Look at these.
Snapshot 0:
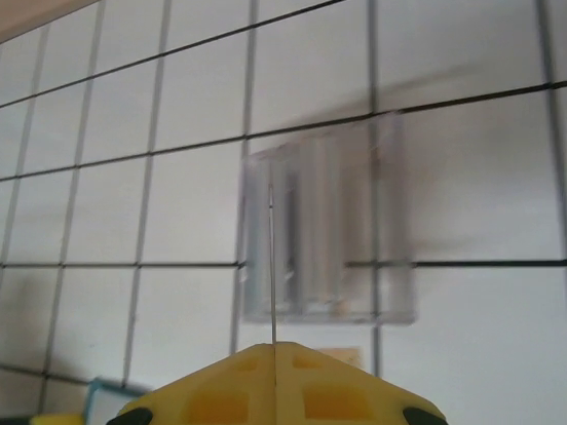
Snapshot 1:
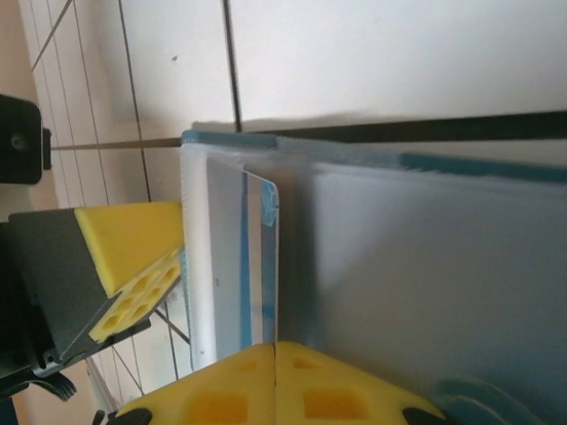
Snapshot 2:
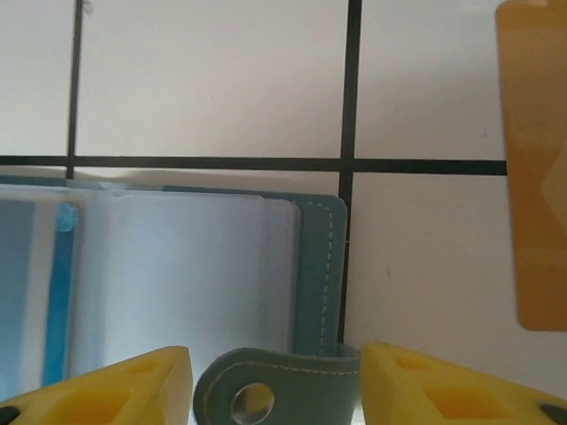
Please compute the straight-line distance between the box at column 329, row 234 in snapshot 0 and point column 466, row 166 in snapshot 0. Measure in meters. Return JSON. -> {"answer_m": 0.099}
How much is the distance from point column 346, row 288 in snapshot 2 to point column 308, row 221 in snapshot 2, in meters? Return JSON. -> {"answer_m": 0.022}
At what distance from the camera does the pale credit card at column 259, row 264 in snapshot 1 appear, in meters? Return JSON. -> {"answer_m": 0.119}
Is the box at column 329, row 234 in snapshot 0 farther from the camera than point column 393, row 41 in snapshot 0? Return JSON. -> {"answer": false}
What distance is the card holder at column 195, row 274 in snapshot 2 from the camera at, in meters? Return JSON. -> {"answer_m": 0.128}
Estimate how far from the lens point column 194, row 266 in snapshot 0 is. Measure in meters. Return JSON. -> {"answer_m": 0.312}
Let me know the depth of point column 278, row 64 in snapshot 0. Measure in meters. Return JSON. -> {"answer_m": 0.319}
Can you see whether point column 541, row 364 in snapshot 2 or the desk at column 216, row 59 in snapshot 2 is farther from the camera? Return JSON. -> {"answer": "desk at column 216, row 59 in snapshot 2"}
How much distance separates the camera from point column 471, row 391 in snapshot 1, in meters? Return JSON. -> {"answer_m": 0.075}
